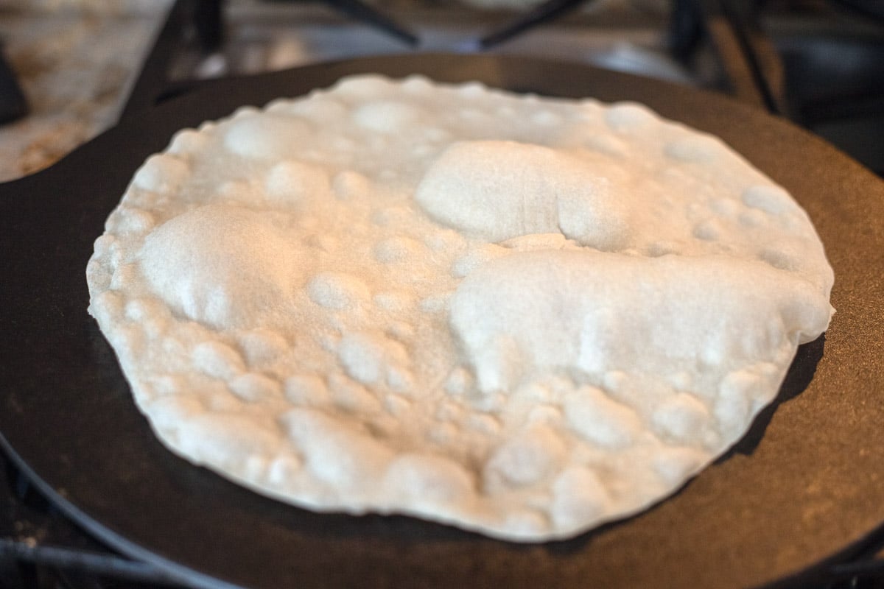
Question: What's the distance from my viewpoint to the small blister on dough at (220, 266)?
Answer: The camera is separated from the small blister on dough at (220, 266) by 32.4cm.

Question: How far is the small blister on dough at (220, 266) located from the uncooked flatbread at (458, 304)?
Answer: The straight-line distance between the small blister on dough at (220, 266) and the uncooked flatbread at (458, 304) is 6.6cm.

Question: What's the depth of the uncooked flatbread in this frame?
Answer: The uncooked flatbread has a depth from the camera of 32.2cm.

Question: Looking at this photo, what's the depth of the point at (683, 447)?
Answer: Looking through the camera, the point at (683, 447) is about 29.6cm away.

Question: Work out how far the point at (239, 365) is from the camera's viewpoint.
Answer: From the look of it, the point at (239, 365) is 30.8cm from the camera.

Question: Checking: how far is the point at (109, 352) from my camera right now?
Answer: The camera is separated from the point at (109, 352) by 31.8cm.

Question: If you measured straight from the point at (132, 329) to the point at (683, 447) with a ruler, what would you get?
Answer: The estimated distance from the point at (683, 447) to the point at (132, 329) is 14.7cm.

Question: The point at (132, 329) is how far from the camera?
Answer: The z-distance from the camera to the point at (132, 329) is 31.6cm.

